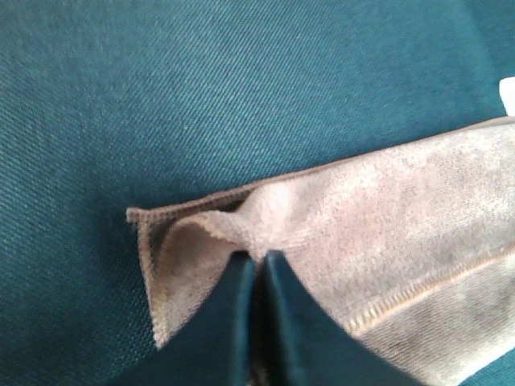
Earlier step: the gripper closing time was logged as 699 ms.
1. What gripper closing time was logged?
The logged gripper closing time was 699 ms.
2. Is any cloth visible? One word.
Yes
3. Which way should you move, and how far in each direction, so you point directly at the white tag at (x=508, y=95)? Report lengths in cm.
right: 17.5 cm / up: 2.7 cm
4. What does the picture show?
A close-up of a folded, pale pinkish cloth with stitched edges on a dark teal woven surface, with a blurry dark gripper at the bottom.
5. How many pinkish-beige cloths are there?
There is one pinkish-beige cloth.
